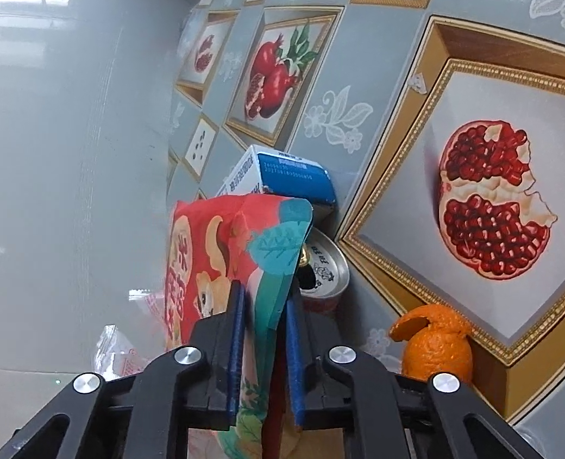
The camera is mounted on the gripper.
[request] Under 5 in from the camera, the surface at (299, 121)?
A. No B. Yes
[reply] A.
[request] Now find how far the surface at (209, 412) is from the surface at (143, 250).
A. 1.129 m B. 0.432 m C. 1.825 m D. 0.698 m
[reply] B.
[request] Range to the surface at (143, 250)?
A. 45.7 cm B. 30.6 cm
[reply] A.
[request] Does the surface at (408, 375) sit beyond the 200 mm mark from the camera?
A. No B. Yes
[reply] A.
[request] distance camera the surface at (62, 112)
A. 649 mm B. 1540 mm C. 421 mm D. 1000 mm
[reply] C.
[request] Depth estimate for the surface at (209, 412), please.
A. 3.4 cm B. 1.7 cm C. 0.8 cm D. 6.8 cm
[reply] D.
